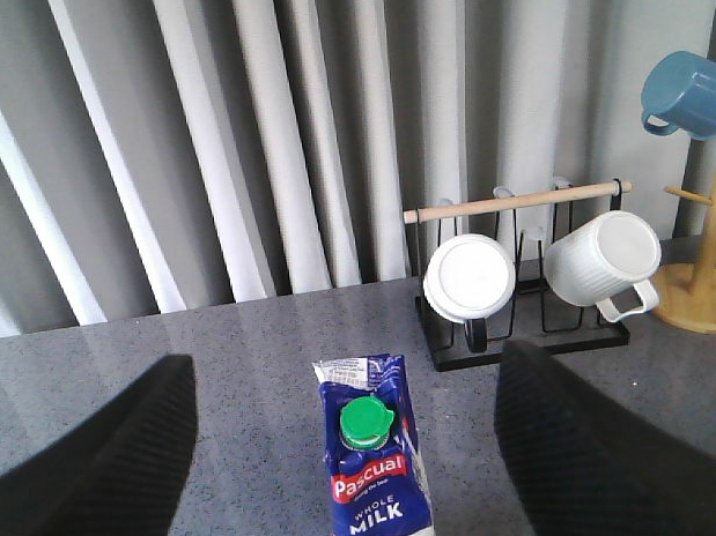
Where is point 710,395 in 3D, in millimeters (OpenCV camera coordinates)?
(362, 131, 591)

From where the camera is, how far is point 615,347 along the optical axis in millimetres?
663

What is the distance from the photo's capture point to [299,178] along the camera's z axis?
720mm

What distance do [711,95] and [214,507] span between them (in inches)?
24.44

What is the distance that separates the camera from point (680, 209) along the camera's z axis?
81.9 cm

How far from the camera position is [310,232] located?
77.0cm

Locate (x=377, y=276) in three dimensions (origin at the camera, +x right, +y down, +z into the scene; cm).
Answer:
(2.9, 1.3, 83.4)

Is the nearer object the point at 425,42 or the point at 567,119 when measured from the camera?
the point at 425,42

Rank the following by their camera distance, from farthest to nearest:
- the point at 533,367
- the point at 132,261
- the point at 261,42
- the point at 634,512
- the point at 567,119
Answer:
the point at 132,261
the point at 567,119
the point at 261,42
the point at 533,367
the point at 634,512

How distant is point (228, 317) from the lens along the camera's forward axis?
2.599 feet

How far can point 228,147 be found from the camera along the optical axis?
2.264ft

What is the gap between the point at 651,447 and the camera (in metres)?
0.077

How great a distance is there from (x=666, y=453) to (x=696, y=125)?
604 millimetres

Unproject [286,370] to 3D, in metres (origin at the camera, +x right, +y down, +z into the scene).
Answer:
(-0.086, 0.123, 0.692)

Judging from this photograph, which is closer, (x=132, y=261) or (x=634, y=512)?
(x=634, y=512)

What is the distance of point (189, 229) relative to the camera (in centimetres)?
77.1

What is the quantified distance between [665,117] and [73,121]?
0.672m

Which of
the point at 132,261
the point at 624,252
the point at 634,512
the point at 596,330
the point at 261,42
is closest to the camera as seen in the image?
the point at 634,512

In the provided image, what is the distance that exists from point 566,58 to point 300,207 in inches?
14.76

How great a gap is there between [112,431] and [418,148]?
0.690 m

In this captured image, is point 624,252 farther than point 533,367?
Yes

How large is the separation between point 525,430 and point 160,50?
678 mm

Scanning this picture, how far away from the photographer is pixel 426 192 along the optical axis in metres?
0.763
